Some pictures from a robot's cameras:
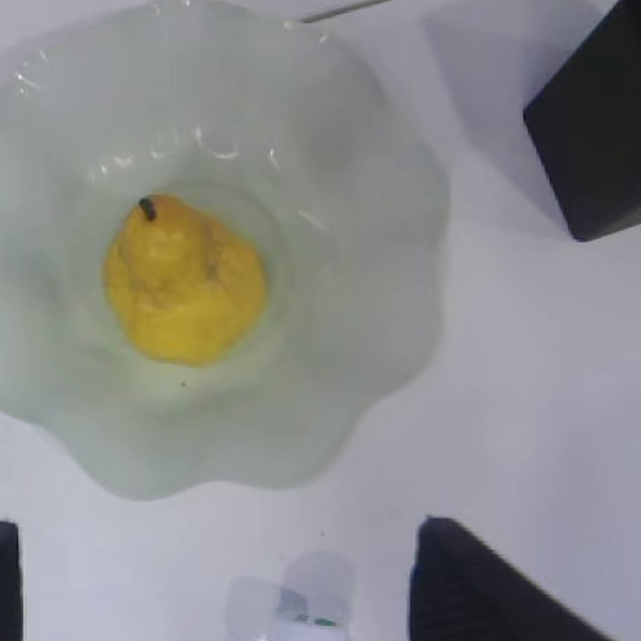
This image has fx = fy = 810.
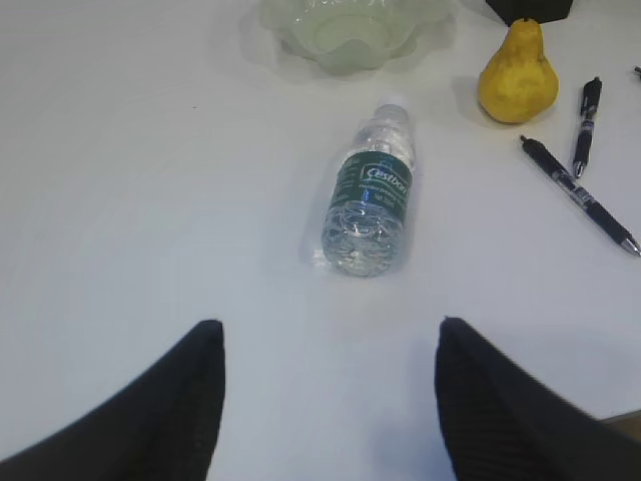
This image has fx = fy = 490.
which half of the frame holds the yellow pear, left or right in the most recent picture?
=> Right
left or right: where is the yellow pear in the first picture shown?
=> Left
